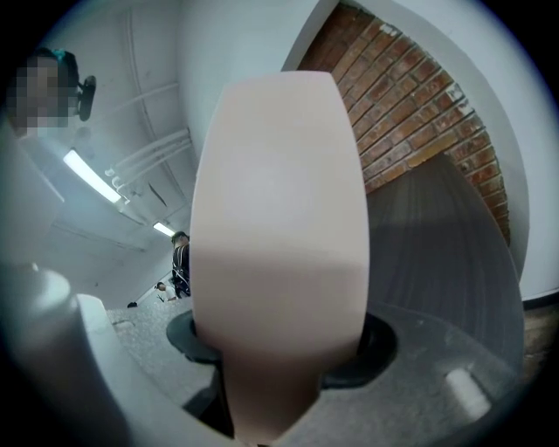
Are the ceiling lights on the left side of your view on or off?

They are on

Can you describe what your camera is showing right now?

A fisheye view shows a large smooth pale beige piece in the center, with a brick surface and a dark grey panel on the right, and a white room with lit ceiling lights and people on the left.

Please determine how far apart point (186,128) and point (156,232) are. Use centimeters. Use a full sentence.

A string stretched from point (186,128) to point (156,232) would measure 312.6 cm.

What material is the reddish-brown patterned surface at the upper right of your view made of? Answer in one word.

Brick

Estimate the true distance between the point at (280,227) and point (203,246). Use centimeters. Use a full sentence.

The point at (280,227) and point (203,246) sit about 3.7 cm from each other.

